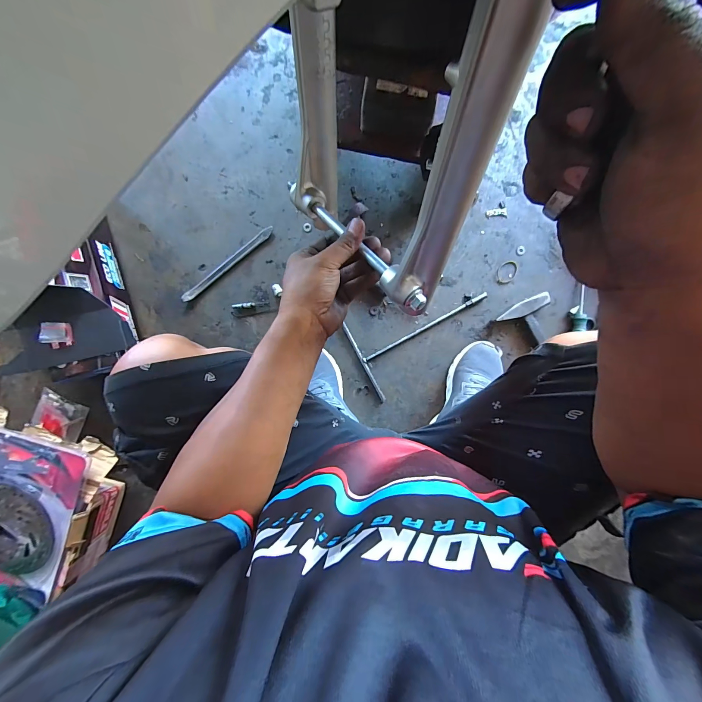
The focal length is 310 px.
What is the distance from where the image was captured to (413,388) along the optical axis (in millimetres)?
686

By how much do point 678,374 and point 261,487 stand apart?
300mm

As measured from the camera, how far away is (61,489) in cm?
60.2

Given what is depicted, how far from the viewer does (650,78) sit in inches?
3.84

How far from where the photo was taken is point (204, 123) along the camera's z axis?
2.163 feet

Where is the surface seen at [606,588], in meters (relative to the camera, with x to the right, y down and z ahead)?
(0.144, 0.134, 0.174)

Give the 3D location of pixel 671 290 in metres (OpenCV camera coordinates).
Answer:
(0.132, -0.025, 0.127)

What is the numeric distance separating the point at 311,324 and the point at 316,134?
0.622ft

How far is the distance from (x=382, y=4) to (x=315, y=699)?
637mm

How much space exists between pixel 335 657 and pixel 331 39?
1.333 feet

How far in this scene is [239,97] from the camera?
660mm

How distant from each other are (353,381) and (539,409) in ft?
1.336

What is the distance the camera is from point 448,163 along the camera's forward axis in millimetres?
198

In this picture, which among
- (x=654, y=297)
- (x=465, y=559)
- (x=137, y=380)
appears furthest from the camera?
(x=137, y=380)

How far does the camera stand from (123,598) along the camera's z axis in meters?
0.179

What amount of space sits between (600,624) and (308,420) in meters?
0.293

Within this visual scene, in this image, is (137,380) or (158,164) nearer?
(137,380)

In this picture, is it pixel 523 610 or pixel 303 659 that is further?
pixel 523 610

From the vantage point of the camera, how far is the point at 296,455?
36.4 cm

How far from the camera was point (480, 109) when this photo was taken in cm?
17.3

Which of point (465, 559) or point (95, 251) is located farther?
point (95, 251)

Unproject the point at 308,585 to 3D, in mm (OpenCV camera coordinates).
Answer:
(-24, 135, 177)

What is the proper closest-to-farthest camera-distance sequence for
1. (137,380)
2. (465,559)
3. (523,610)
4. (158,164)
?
(523,610) < (465,559) < (137,380) < (158,164)
